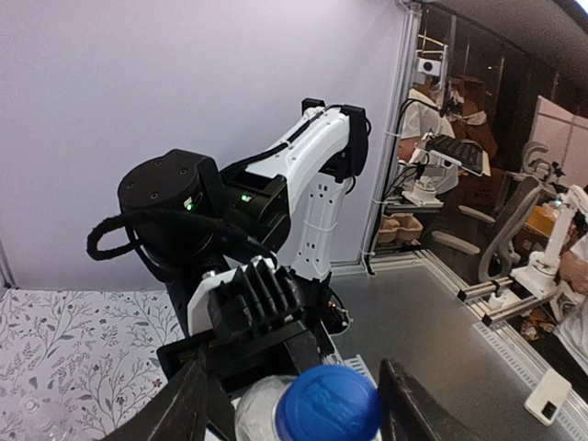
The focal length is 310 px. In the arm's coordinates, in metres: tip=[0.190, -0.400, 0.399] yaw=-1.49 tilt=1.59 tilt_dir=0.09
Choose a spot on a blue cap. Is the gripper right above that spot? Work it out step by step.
Blue cap: at (327, 403)
Going straight down, the gripper lands: below the image
Error right in the image ≈ 0.009 m
Error up in the image ≈ -0.018 m (measured in the arm's xy plane; from this camera angle, the point appears above the landing spot)
Image right, in the arm's axes = (cos(yaw), sin(yaw)) = (cos(-1.49), sin(-1.49)) = (0.081, -0.997)
Image up, in the arm's axes = (-sin(yaw), cos(yaw)) = (0.997, 0.081)
Move = error right × image right + error up × image up = 0.009 × (0.081, -0.997) + (-0.018) × (0.997, 0.081) = (-0.017, -0.010) m
New position = tip + move = (0.190, -0.400) + (-0.017, -0.010) = (0.173, -0.410) m
Length of the move = √((-0.017)² + (-0.010)²) = 0.01972 m
Lined up (within 0.02 m)? 0.01972 < 0.02, so yes
